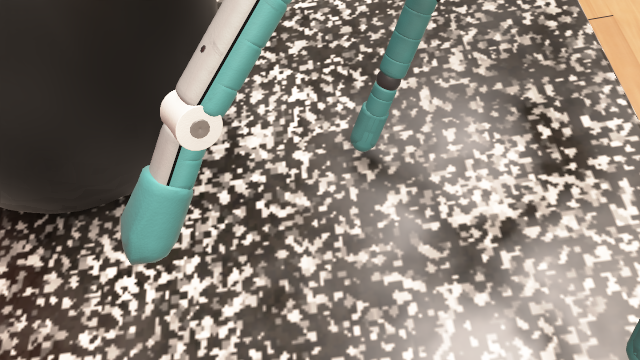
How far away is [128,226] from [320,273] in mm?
147

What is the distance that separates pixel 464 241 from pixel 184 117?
0.184 m

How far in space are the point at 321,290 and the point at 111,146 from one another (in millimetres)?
128

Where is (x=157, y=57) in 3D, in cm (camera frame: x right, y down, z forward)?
(-7.8, -5.9, 26.1)

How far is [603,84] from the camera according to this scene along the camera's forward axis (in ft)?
1.036

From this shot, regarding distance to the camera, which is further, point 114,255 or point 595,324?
point 114,255

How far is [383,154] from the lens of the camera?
0.313 meters

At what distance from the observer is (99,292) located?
293mm

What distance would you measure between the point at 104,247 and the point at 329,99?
0.520ft

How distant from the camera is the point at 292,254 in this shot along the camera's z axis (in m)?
0.289

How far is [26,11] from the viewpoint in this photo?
201 mm

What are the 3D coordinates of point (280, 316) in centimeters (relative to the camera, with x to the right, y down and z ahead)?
(-2.0, 6.8, 27.2)

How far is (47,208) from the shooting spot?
0.307m

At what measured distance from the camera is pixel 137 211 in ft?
0.479

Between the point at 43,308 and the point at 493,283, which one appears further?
the point at 43,308

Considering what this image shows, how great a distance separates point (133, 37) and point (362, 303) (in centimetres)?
16.5

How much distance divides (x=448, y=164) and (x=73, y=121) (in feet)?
0.632

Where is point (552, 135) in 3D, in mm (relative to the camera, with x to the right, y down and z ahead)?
(129, -25, 303)

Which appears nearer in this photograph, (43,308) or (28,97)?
(28,97)

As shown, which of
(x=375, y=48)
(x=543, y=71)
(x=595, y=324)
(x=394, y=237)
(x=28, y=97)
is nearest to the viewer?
(x=28, y=97)

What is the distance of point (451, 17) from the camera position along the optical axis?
0.360 metres

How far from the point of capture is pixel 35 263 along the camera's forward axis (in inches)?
12.15

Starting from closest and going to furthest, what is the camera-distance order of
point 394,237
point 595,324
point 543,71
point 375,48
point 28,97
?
1. point 28,97
2. point 595,324
3. point 394,237
4. point 543,71
5. point 375,48
